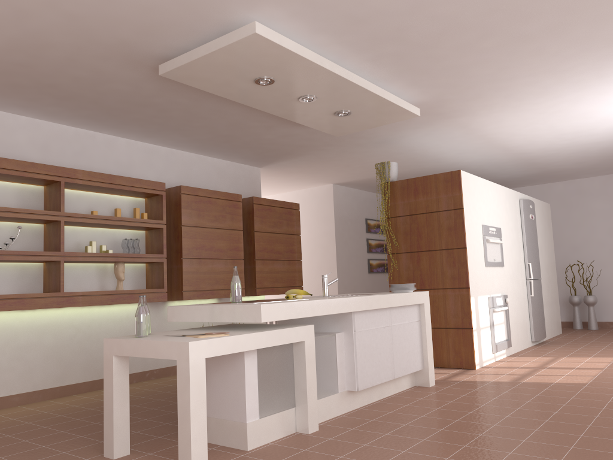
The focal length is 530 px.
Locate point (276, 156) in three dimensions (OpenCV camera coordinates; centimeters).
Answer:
(-37, -91, 657)

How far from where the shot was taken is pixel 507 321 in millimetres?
6076

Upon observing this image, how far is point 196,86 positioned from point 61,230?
177 cm

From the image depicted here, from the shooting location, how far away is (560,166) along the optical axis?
7906 millimetres

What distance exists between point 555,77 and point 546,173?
14.7ft

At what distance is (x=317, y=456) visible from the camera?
2.77m

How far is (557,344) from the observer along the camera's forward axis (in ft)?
22.6

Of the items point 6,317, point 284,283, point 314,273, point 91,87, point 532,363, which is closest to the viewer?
point 91,87

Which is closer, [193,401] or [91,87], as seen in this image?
[193,401]

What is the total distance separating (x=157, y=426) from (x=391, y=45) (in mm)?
3022

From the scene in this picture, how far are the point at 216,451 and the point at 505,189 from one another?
16.4ft

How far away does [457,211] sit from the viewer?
541 cm

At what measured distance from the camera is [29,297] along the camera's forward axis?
14.0 ft

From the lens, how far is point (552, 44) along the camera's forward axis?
373 centimetres

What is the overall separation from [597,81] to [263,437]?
3.93 m

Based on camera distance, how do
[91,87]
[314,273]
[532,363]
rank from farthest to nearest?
[314,273]
[532,363]
[91,87]

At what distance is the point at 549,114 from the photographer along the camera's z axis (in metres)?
5.35

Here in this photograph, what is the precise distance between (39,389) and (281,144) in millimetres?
3417

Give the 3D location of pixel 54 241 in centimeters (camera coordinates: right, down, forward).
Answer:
(-217, 10, 456)

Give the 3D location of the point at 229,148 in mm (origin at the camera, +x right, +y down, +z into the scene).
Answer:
(-885, -933, 6108)

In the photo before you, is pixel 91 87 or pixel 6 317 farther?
pixel 6 317

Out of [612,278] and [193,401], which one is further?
[612,278]

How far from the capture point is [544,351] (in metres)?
6.23
